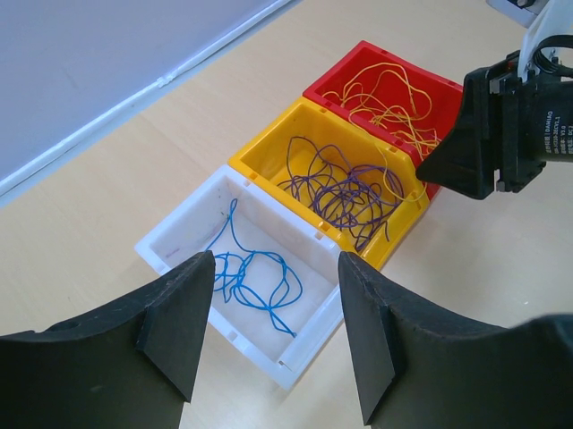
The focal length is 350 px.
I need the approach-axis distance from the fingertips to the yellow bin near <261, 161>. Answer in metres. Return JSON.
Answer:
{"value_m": 0.208}
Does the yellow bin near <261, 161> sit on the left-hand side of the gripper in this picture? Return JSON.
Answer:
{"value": true}
